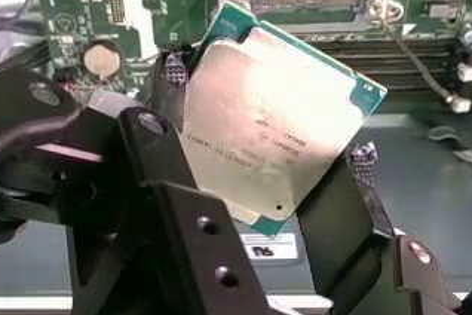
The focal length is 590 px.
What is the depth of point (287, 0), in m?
0.309
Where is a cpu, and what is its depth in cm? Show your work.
Pixel: (278, 132)
Opposite edges: (185, 82), (330, 164)
Span in pixels = sqrt((330 - 185)**2 + (164 - 82)**2) = 167 px
Real span ~ 4.3 cm
Distance from the camera = focal length * real span / span in pixels = 590 * 4.3 / 167 = 15.2 cm
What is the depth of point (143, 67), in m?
0.338
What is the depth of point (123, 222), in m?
0.099
